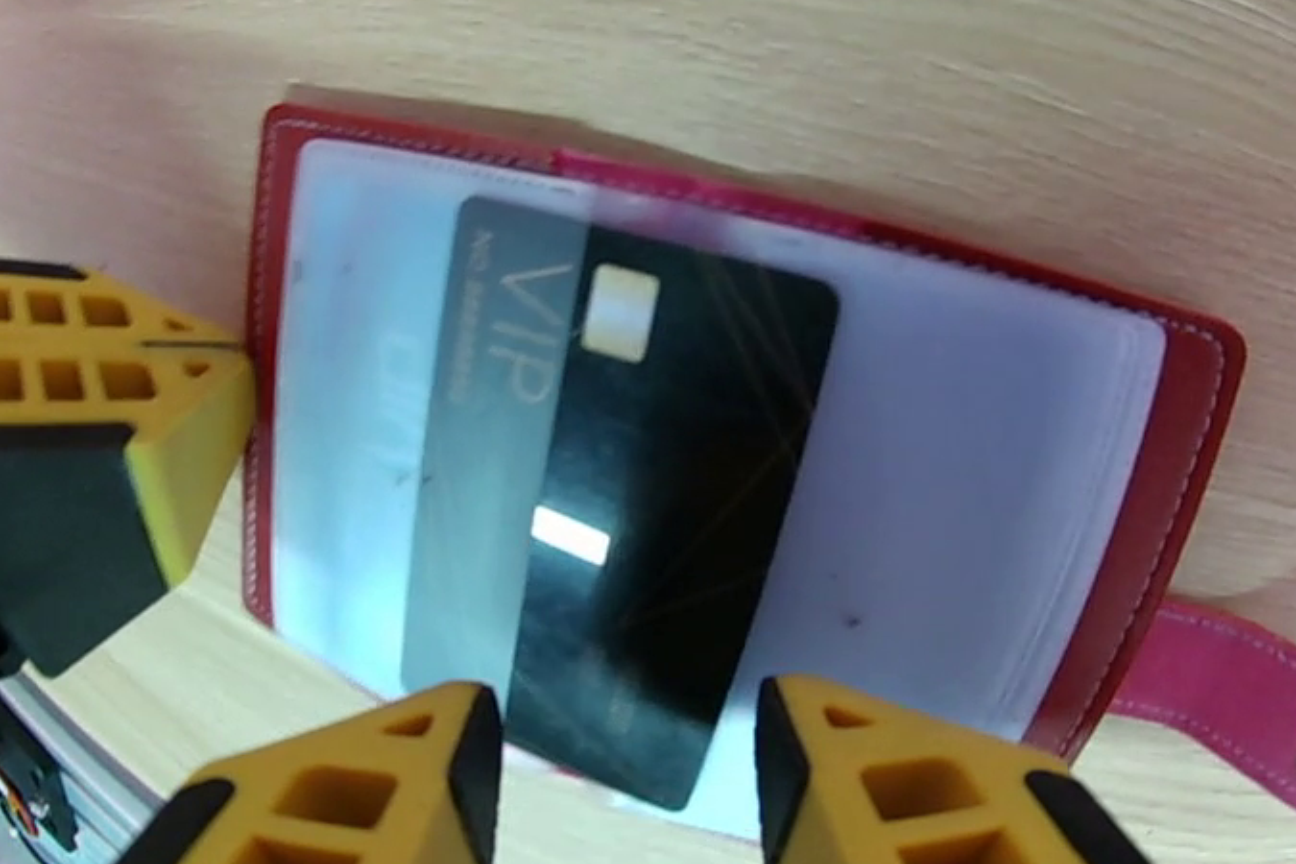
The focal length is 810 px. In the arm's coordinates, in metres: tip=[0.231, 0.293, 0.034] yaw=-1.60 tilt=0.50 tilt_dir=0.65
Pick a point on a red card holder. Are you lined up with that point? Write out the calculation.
Red card holder: at (1191, 669)
Spot straight below the gripper: (677, 649)
Gap right in the picture ≈ 0.081 m
Gap up in the picture ≈ -0.007 m
Picture right, in the arm's axes = (cos(yaw), sin(yaw)) = (cos(-1.60), sin(-1.60)) = (-0.029, -1.000)
Picture up, in the arm's axes = (-sin(yaw), cos(yaw)) = (1.000, -0.029)
Move = gap right * picture right + gap up * picture up = 0.081 * (-0.029, -1.000) + (-0.007) * (1.000, -0.029) = (-0.009, -0.081) m
New position = tip + move = (0.231, 0.293) + (-0.009, -0.081) = (0.222, 0.212) m
Length of the move = sqrt((-0.009)^2 + (-0.081)^2) = 0.081 m
Lined up (within 0.02 m)? 0.081 >= 0.02, so no
